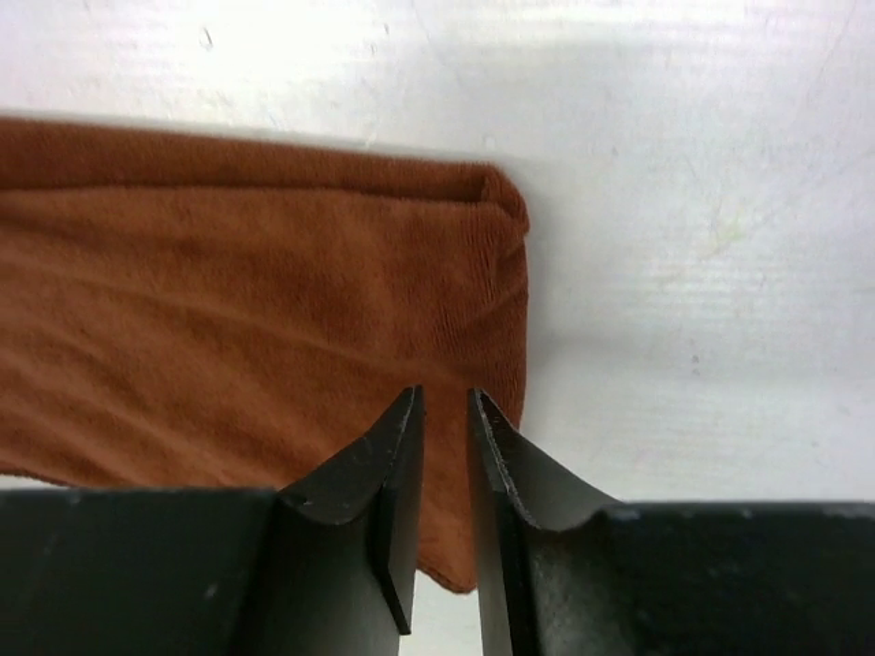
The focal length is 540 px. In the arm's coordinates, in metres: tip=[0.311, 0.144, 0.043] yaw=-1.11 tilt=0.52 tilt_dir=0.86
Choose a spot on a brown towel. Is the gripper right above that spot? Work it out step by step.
Brown towel: pixel (220, 304)
Spot straight below the gripper: (459, 366)
Offset right in the picture ≈ -0.079 m
Offset up in the picture ≈ 0.017 m
Picture right, in the arm's axes = (cos(yaw), sin(yaw)) = (cos(-1.11), sin(-1.11)) = (0.445, -0.896)
Picture up, in the arm's axes = (-sin(yaw), cos(yaw)) = (0.896, 0.445)
Move = offset right × picture right + offset up × picture up = -0.079 × (0.445, -0.896) + 0.017 × (0.896, 0.445) = (-0.020, 0.078) m
New position = tip + move = (0.311, 0.144) + (-0.020, 0.078) = (0.291, 0.222) m
Distance to move = √((-0.020)² + 0.078²) = 0.081 m
Lined up (within 0.02 m)? 0.081 ≥ 0.02, so no
